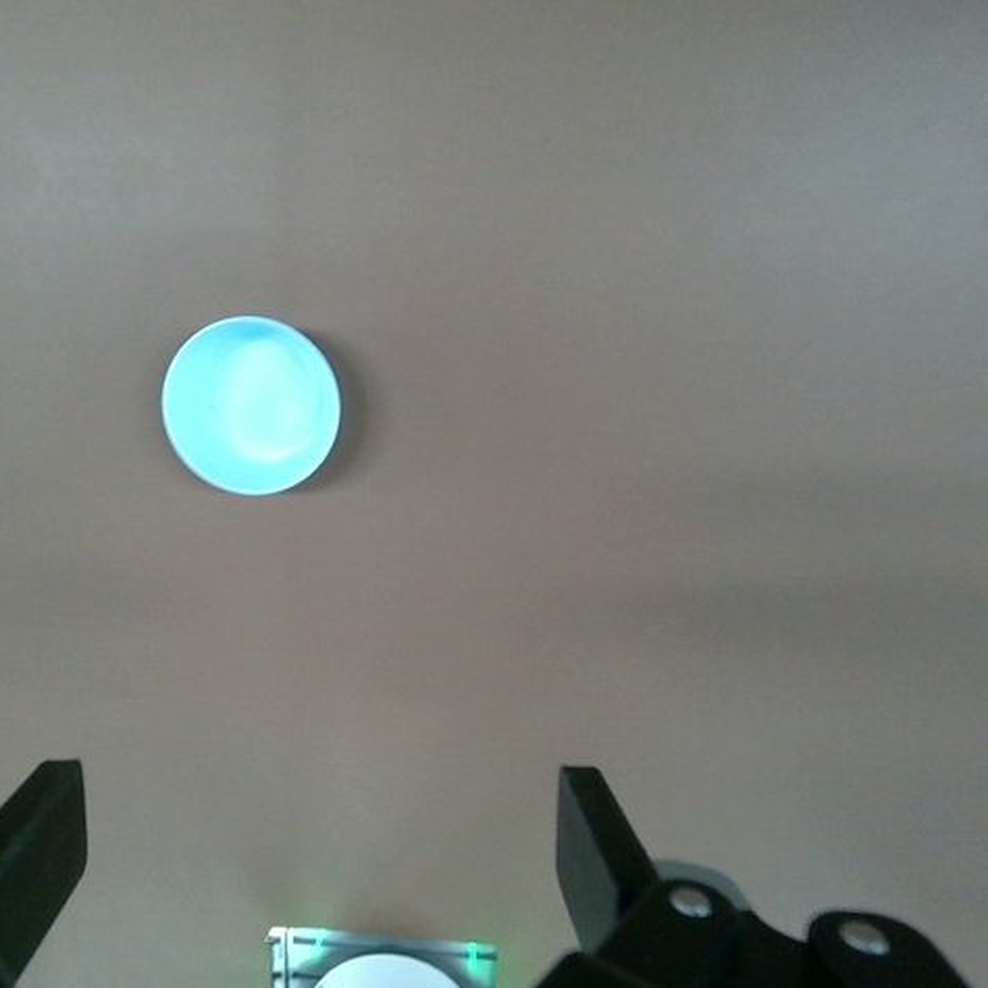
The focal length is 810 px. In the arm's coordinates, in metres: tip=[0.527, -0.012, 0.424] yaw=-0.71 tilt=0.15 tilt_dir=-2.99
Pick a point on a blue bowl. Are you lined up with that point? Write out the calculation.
Blue bowl: at (248, 385)
Spot straight below the gripper: (419, 439)
Error right in the picture ≈ -0.122 m
Error up in the picture ≈ 0.039 m
Picture right, in the arm's axes = (cos(yaw), sin(yaw)) = (cos(-0.71), sin(-0.71)) = (0.758, -0.652)
Picture up, in the arm's axes = (-sin(yaw), cos(yaw)) = (0.652, 0.758)
Move = error right · picture right + error up · picture up = -0.122 · (0.758, -0.652) + 0.039 · (0.652, 0.758) = (-0.067, 0.109) m
Goal = tip + move = (0.527, -0.012) + (-0.067, 0.109) = (0.460, 0.097) m
Distance to move = √((-0.067)² + 0.109²) = 0.128 m
Lined up (within 0.02 m)? 0.128 ≥ 0.02, so no
